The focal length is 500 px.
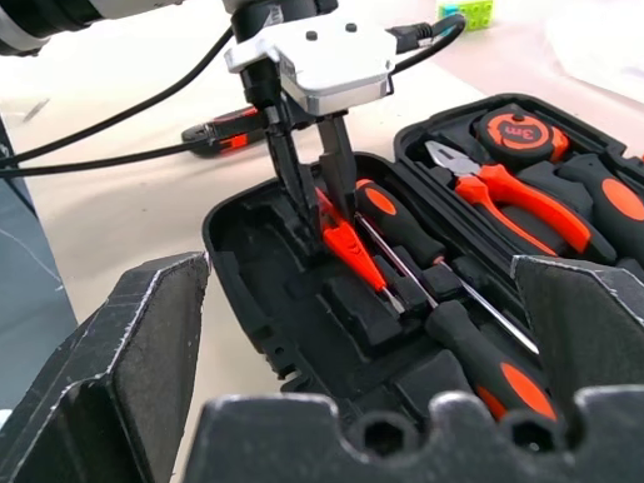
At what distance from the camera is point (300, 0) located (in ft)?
0.82

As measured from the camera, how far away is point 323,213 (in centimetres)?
29.6

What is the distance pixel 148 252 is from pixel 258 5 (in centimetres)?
16.8

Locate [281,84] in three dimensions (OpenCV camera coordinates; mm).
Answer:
(-18, -73, 234)

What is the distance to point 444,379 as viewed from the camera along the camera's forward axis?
235 millimetres

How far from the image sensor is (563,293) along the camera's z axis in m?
0.08

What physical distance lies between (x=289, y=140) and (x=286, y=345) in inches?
4.34

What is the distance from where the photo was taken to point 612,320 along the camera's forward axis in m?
0.07

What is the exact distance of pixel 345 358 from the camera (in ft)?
0.84

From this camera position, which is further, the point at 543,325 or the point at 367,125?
the point at 367,125

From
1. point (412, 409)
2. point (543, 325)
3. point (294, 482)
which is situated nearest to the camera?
point (294, 482)

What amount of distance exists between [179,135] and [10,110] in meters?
0.18

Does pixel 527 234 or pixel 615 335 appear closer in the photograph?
pixel 615 335

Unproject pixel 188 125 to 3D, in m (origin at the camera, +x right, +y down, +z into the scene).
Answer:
(-0.113, -0.098, 0.430)

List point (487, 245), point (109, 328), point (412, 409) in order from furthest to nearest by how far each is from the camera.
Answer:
point (487, 245) → point (412, 409) → point (109, 328)

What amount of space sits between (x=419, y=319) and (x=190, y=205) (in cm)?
18.4

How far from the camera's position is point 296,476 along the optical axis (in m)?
0.04

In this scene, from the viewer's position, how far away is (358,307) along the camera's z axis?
26.7 cm

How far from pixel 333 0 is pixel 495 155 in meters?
0.16

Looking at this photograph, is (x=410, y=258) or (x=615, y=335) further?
(x=410, y=258)

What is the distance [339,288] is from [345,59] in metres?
0.12

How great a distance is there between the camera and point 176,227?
0.34 metres

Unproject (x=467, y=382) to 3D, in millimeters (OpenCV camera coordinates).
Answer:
(69, 66, 234)
